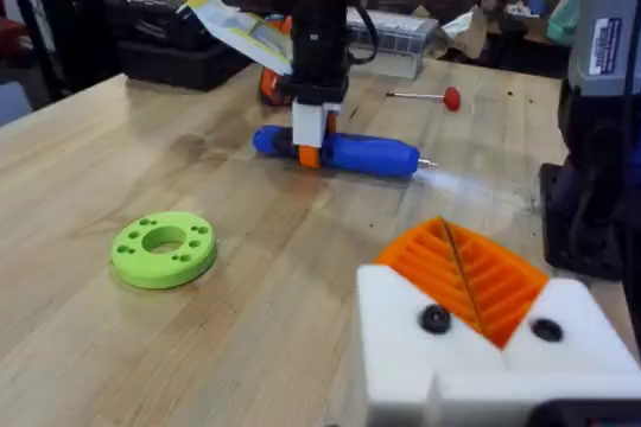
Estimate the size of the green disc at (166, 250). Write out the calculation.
True size ~ 8.7 cm
Edges: (112, 250), (215, 250)
Apparent size = 215 - 112 = 103 px
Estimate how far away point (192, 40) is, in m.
0.67
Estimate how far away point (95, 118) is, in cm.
61.7
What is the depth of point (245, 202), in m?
0.48
